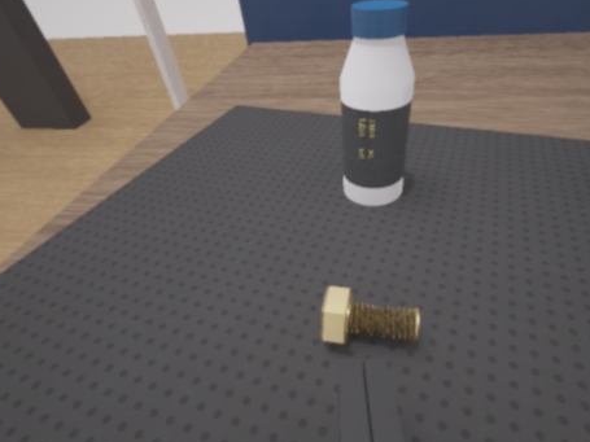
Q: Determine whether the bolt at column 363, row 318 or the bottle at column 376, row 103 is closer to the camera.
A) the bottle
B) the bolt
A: B)
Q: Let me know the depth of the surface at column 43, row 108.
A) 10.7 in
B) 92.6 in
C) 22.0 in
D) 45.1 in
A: B)
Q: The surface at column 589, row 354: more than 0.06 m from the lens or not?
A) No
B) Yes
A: B)
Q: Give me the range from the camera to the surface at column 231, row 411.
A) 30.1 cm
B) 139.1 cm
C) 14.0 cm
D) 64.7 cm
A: C)
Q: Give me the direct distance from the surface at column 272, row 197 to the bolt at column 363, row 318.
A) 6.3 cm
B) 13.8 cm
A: B)
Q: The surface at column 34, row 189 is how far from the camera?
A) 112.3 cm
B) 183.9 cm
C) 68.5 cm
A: B)
